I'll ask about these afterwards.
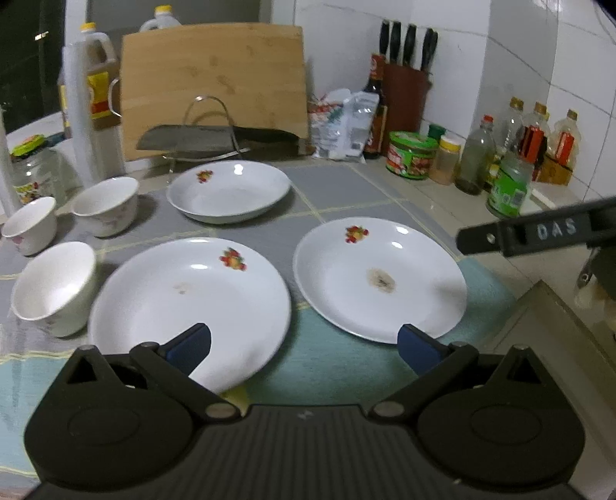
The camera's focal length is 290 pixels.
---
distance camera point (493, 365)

approx. 0.076 m

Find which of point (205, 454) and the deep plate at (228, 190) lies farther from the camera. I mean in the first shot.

the deep plate at (228, 190)

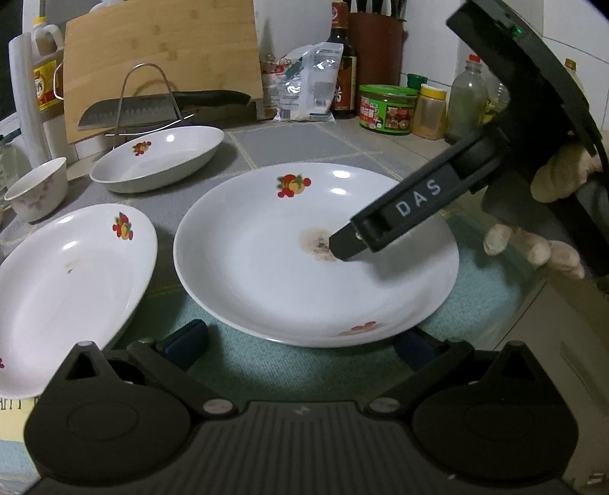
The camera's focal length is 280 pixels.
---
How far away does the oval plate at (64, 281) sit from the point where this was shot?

approx. 0.179 m

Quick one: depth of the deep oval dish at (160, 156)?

approx. 0.358 m

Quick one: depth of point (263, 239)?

approx. 0.218 m

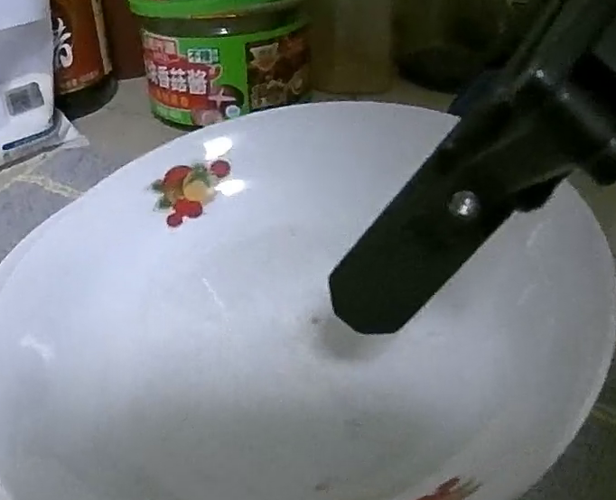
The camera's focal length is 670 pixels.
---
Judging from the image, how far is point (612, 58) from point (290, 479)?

approx. 0.116 m

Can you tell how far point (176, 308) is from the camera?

approx. 0.203 m

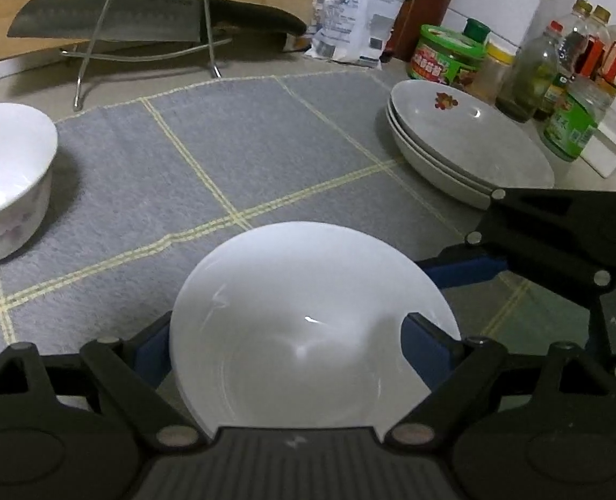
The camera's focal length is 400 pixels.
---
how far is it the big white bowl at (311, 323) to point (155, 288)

approx. 0.084 m

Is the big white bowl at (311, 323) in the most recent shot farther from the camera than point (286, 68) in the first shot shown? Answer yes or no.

no

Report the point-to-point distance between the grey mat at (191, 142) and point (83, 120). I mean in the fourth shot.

approx. 0.094 m

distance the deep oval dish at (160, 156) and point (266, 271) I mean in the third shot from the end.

approx. 0.289 m

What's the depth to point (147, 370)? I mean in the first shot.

approx. 0.073 m

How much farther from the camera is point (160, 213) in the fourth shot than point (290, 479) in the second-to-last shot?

0.079 m

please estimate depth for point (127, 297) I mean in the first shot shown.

approx. 0.241 m

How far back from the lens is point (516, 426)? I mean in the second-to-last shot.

approx. 0.144 m

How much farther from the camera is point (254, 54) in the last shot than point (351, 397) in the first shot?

0.220 m

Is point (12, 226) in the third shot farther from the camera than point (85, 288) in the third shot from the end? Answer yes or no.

yes

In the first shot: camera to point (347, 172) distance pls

approx. 0.539 m

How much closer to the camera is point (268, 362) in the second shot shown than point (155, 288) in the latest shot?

0.053 m

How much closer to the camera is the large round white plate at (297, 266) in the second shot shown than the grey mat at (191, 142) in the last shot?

0.088 m

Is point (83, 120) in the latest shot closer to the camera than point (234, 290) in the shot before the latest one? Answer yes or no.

no

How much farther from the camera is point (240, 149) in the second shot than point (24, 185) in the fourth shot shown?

0.175 m

